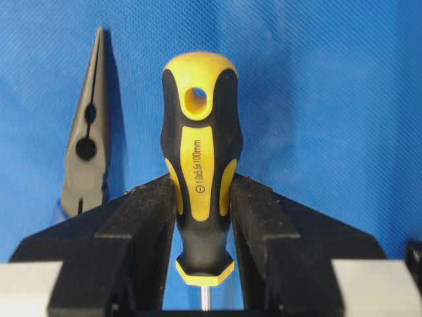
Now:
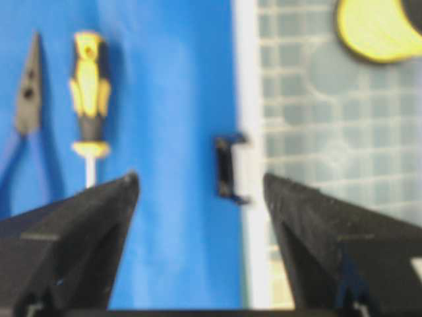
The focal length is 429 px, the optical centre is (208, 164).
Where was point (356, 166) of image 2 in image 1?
out of view
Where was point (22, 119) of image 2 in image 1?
[75, 191]
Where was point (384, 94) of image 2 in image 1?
out of view
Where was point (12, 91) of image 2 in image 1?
[58, 139]
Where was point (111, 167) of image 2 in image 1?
hidden
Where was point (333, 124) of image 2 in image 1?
out of view
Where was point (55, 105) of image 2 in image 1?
[131, 163]
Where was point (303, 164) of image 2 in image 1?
out of view
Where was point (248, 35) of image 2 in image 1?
out of view
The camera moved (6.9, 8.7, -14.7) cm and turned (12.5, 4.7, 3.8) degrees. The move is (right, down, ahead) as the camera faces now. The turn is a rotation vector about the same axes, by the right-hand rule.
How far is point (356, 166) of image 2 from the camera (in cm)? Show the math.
Same point in image 1: out of view, so can't triangulate
Depth ≈ 34.9 cm
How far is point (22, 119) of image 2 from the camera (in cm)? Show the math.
Same point in image 1: (75, 191)
Lens distortion: small
Without the rotation = (75, 191) rotated by (-12.5, -4.7, -3.8) degrees = (34, 301)
Disparity in y = 301 - 119 = 182 px
Pixels from centre = 301 - 164 = 137 px
Depth = (focal length × move down - pixels from centre × move ahead) / disparity = (429 × 8.7 - 137 × (-14.7)) / 182 = (3732.3 - (-2013.9)) / 182 = 5746.2 / 182 = 31.6 cm
